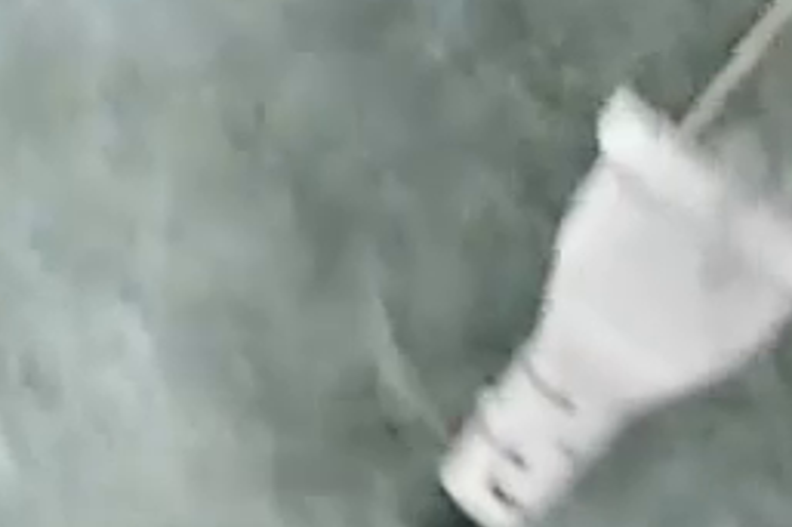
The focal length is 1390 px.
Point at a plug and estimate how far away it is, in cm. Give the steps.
Position in the image: (685, 269)
Edges: (561, 222), (786, 323)
Size in the image = √((786 − 561)² + (323 − 222)²) = 247 px
Actual size ≈ 2.2 cm
Depth = focal length × actual size / size in the image = 1390 × 2.2 / 247 = 12.4 cm
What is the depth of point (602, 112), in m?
0.124
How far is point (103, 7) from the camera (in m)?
0.128
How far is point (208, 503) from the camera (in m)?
0.138
